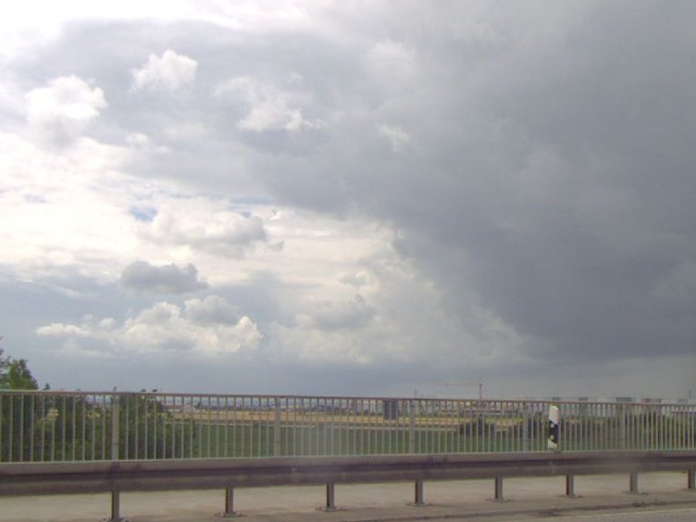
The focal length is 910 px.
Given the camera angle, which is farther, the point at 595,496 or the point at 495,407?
the point at 495,407

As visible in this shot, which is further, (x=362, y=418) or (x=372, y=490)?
(x=362, y=418)

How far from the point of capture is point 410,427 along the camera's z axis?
14665 millimetres

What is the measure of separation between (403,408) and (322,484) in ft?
13.5

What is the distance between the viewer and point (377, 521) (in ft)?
31.0

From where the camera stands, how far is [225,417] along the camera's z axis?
12980 millimetres

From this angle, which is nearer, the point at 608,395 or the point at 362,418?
the point at 362,418

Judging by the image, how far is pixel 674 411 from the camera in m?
18.3

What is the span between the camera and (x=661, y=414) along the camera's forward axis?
59.4 ft

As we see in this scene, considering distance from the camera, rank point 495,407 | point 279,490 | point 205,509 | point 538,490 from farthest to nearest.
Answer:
point 495,407 > point 538,490 > point 279,490 > point 205,509

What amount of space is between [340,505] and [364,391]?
4082 mm

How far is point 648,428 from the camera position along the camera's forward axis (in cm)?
1780

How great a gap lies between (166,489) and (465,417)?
593cm

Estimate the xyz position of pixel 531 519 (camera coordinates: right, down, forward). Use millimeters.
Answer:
(2041, 2761, 9935)

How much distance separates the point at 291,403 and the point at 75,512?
4.85 m

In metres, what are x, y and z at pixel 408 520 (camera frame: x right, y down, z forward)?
(0.65, 2.68, 9.58)

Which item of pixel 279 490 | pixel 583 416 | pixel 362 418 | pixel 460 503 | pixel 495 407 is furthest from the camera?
pixel 583 416

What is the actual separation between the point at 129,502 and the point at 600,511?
5.65 meters

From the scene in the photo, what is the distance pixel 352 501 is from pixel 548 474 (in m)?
5.40

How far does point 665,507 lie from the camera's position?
11450 mm

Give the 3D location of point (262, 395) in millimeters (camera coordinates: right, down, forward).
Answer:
(-1278, 1917, 13340)

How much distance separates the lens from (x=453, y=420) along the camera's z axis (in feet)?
50.0

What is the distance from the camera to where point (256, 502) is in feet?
33.8
